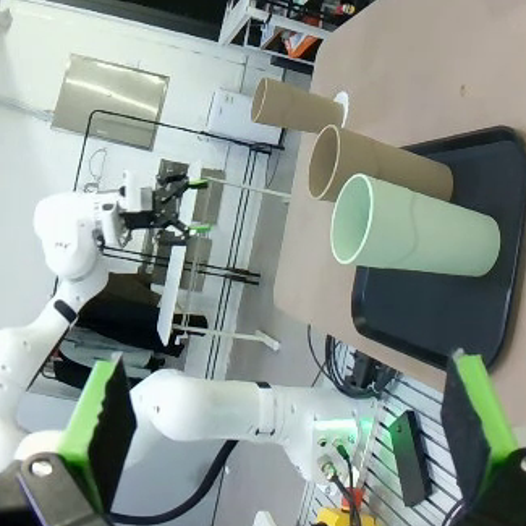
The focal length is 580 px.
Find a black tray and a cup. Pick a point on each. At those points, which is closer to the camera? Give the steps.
Black tray: at (426, 316), depth ≈ 66.5 cm
Cup: at (387, 227), depth ≈ 51.0 cm
Compare the depths: 51.0 < 66.5
Closer: cup
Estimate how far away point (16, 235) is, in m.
4.116
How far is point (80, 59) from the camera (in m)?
4.320
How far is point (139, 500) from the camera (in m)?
3.937
